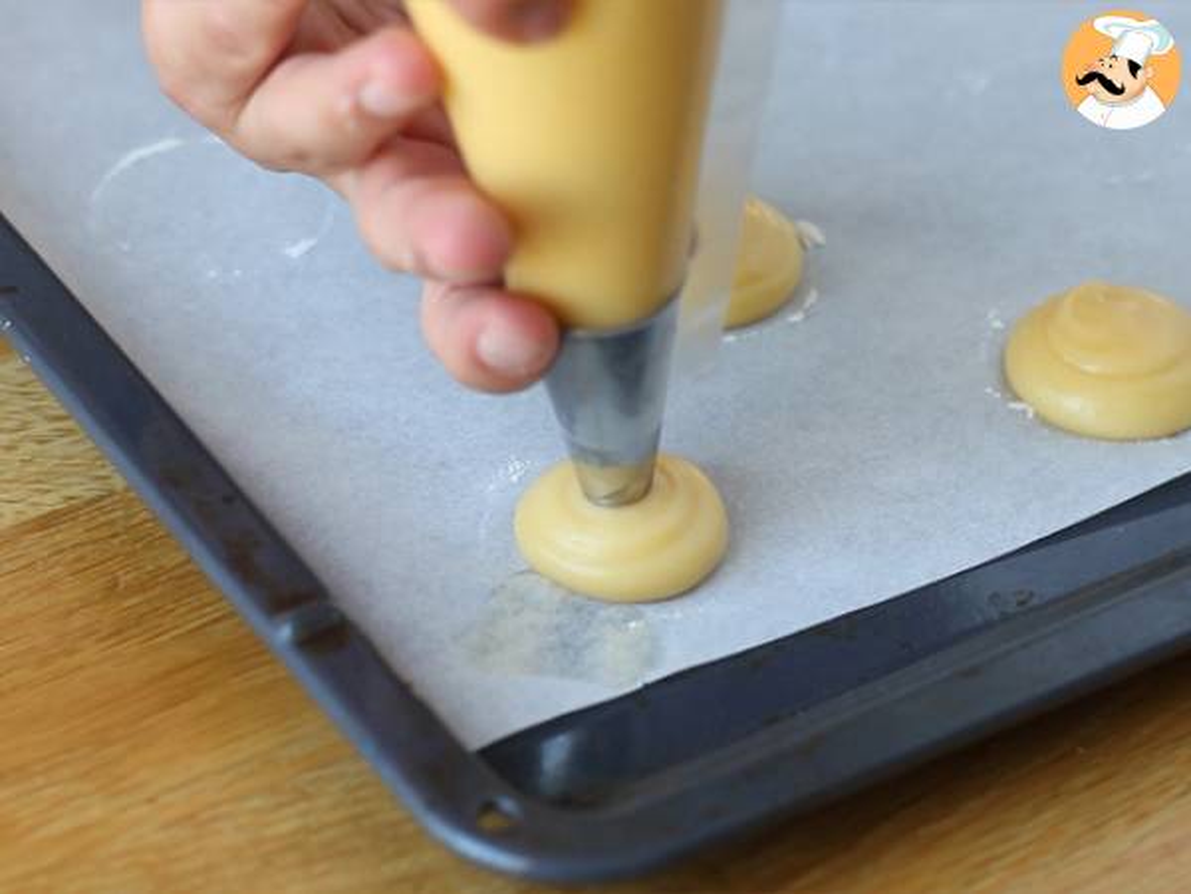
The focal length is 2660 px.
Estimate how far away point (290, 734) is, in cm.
50.1
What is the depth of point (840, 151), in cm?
67.1
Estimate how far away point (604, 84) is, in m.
0.426
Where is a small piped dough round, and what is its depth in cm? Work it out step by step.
Pixel: (624, 535)
Opposite edges: (517, 535), (727, 533)
Size in pixels = sqrt((727 - 517)**2 + (535 - 533)**2) = 210 px
True size ~ 4.2 cm
Distance from the camera = focal length * true size / size in pixels = 2660 * 4.2 / 210 = 53.2 cm
